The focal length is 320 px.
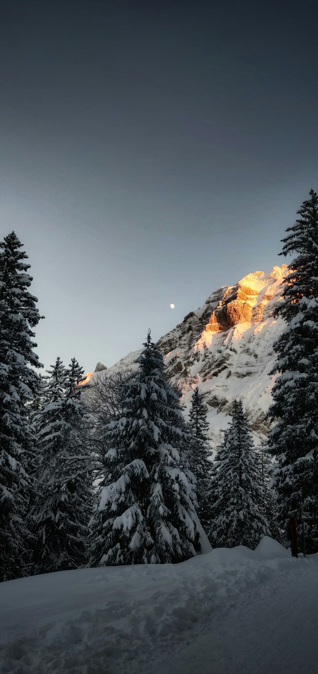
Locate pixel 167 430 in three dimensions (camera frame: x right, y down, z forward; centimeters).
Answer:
(30, 352, 1215)

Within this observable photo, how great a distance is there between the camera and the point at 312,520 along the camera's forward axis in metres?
11.7

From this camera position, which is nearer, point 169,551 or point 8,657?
point 8,657

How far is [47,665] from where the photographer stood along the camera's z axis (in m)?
3.10

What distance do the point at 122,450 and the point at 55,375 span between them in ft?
38.4

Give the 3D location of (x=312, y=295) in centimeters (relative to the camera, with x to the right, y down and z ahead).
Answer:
(679, -182, 1431)

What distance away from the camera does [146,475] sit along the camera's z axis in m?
10.7

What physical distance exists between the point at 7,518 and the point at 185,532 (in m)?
6.79

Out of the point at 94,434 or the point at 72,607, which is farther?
the point at 94,434

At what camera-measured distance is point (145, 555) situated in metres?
9.77

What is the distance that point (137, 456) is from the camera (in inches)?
463

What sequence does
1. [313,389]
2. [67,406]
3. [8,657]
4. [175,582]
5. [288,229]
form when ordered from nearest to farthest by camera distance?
[8,657] < [175,582] < [313,389] < [288,229] < [67,406]

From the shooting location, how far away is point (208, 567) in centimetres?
738

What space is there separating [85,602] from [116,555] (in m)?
5.78

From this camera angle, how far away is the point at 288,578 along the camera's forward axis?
23.4ft

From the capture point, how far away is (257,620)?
14.7ft

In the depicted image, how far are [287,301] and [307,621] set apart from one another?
12.6 meters

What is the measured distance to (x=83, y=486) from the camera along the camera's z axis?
54.4 feet

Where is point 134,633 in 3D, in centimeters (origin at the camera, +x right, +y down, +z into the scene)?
(-30, 358, 390)

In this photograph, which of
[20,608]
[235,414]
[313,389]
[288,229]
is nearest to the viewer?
[20,608]

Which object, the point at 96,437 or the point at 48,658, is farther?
the point at 96,437

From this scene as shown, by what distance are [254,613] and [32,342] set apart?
12047 millimetres

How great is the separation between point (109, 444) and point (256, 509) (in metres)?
14.1
